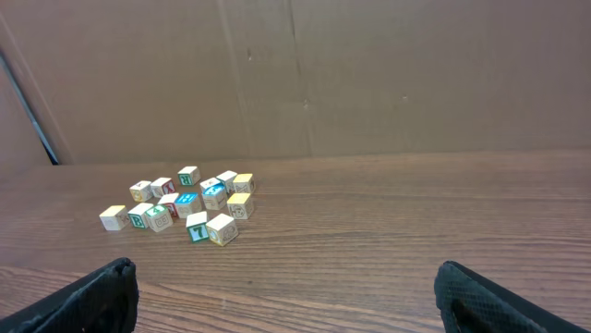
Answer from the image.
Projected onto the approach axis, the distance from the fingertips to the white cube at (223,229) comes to 264 millimetres.
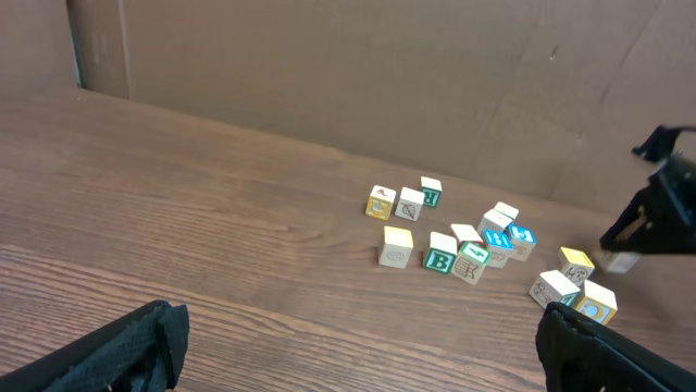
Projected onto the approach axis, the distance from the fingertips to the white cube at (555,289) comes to 212 millimetres.
